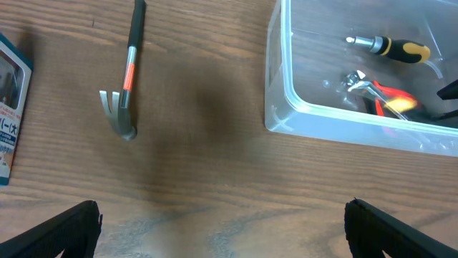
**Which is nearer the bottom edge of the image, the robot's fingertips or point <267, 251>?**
Point <267, 251> is closer to the bottom edge than the robot's fingertips.

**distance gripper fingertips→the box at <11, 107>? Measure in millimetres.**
The box at <11, 107> lies roughly 253mm from the fingertips.

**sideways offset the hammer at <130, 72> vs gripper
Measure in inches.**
The lateral shift required before the jaws line up with the hammer at <130, 72> is 4in left.

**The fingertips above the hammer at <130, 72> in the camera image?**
No.

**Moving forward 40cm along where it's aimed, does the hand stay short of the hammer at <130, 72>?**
No.

